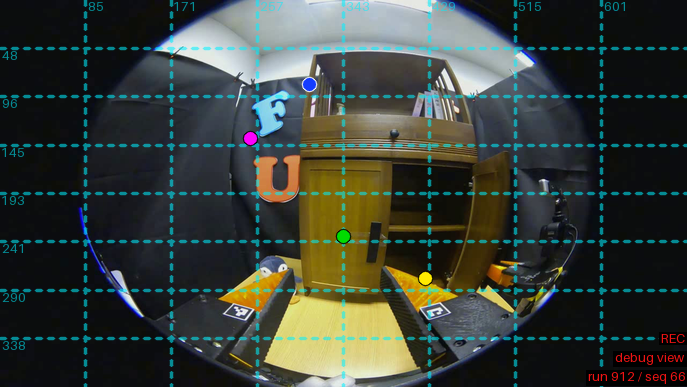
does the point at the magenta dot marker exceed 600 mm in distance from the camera yes
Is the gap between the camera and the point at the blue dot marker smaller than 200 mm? no
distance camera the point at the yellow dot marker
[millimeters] about 541 mm
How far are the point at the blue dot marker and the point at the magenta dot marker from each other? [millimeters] about 600 mm
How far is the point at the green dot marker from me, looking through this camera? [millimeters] about 484 mm
